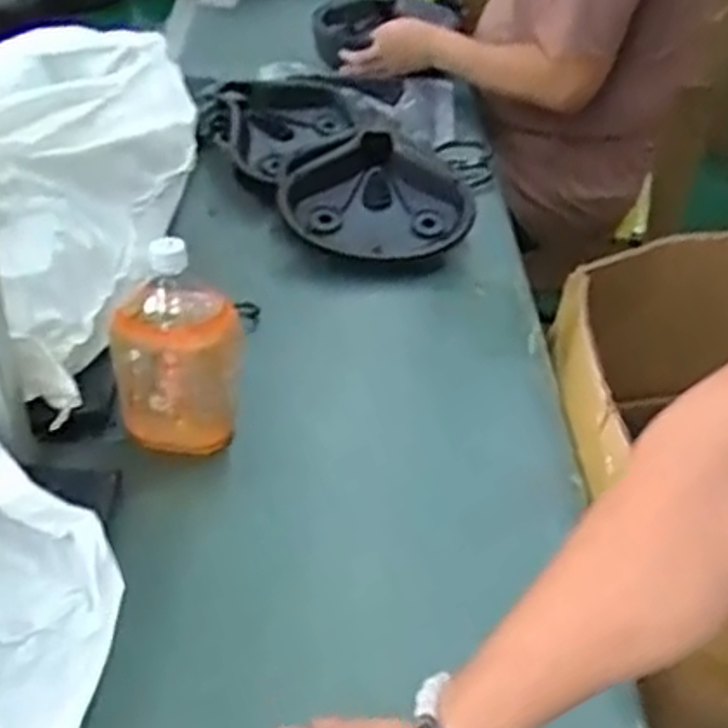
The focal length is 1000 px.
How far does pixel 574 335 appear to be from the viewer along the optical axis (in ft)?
3.615

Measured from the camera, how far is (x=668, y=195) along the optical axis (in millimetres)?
2106

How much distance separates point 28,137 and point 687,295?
2.569 feet

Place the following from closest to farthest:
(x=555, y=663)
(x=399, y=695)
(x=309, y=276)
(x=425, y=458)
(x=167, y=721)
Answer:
(x=555, y=663) → (x=167, y=721) → (x=399, y=695) → (x=425, y=458) → (x=309, y=276)

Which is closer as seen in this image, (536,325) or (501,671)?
(501,671)

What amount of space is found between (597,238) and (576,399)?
76.6cm

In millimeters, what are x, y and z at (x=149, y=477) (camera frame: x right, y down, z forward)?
(-196, 104, 920)

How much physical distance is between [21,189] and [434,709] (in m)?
0.703

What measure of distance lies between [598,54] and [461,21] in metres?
0.493

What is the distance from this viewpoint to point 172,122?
3.966 feet

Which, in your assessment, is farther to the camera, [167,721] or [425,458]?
[425,458]

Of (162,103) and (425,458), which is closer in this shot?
(425,458)

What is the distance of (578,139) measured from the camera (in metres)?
1.597

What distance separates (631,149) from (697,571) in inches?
54.95

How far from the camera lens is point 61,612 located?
0.747 meters

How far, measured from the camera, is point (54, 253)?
3.099 feet

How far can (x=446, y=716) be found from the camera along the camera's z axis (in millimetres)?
524

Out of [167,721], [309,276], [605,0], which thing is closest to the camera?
[167,721]

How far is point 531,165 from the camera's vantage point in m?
1.603

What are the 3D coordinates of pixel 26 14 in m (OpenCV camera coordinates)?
(-0.776, -0.804, 2.288)

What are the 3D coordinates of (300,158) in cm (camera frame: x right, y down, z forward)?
(-8.5, -27.5, 133.0)

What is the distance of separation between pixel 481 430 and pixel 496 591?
0.173 meters

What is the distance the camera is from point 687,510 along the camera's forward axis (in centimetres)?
44.6
